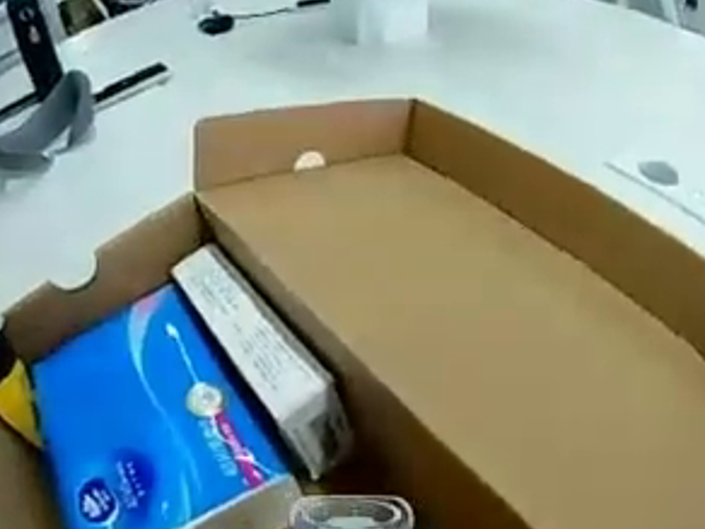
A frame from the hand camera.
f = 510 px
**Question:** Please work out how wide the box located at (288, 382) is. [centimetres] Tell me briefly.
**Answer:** Around 2.8 cm, I'd say.

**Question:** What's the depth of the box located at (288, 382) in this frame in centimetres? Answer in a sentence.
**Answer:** The box located at (288, 382) sits about 20.0 cm away.

